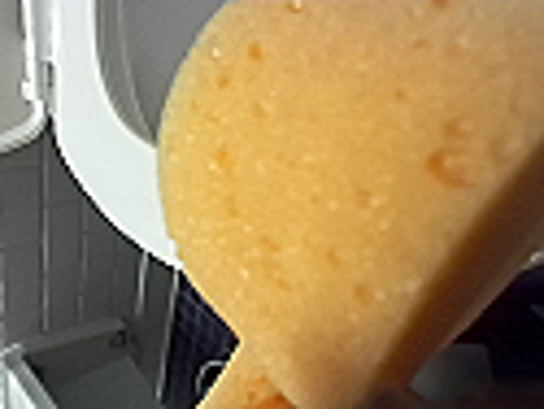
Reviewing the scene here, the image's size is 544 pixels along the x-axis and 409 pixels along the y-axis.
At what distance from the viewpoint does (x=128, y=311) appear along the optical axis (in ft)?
3.259

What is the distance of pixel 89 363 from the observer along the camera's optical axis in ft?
3.065

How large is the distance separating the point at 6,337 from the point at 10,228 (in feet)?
0.836

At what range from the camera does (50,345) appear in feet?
2.761

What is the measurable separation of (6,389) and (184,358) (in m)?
0.425

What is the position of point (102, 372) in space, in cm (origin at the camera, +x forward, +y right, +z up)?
(96.8, -43.8, -43.3)

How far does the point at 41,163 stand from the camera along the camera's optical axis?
0.702 m

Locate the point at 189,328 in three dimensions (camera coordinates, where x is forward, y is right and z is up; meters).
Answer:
(1.036, -0.226, -0.340)

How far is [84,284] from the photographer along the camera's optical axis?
0.871 meters

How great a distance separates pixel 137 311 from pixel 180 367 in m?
0.219

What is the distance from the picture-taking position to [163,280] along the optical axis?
104.1cm

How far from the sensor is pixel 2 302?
0.752m

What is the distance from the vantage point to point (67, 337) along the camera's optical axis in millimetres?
876

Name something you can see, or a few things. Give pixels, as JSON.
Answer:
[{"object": "toilet", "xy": [97, 154]}, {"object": "orange-yellow sponge", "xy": [372, 197]}]

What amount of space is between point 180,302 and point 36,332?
0.346 meters
